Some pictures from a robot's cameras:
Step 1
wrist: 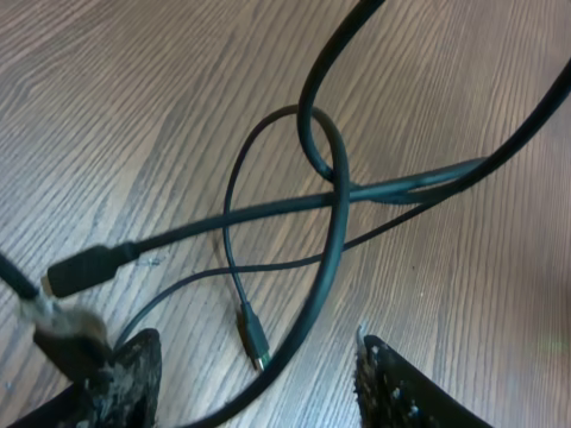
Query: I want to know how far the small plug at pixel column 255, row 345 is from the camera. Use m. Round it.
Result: 0.26
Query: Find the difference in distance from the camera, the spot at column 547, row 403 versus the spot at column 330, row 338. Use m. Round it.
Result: 0.08
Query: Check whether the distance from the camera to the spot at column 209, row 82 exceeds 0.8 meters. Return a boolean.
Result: false
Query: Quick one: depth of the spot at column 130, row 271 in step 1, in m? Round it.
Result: 0.25
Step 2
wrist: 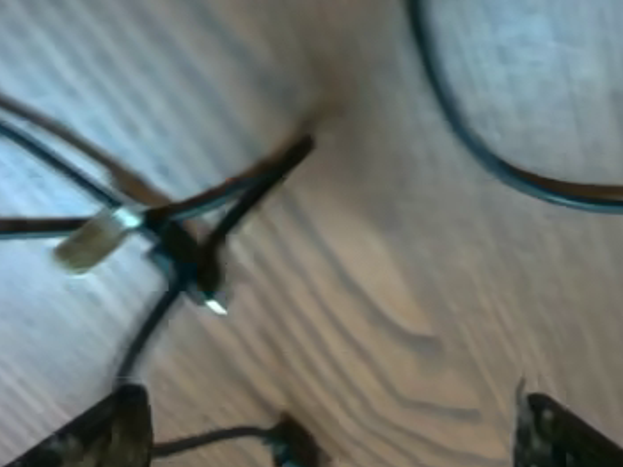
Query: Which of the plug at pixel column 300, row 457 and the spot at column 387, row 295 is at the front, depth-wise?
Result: spot at column 387, row 295
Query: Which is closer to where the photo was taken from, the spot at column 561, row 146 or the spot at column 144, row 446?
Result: spot at column 144, row 446
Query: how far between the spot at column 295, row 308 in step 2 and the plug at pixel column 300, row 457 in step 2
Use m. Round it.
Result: 0.07
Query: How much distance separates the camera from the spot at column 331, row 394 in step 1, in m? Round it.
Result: 0.28
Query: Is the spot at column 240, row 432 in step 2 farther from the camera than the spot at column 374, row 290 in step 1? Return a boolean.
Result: false
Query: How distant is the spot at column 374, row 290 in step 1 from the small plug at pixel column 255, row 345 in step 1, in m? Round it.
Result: 0.12
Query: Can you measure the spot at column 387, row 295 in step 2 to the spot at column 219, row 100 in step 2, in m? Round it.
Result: 0.07
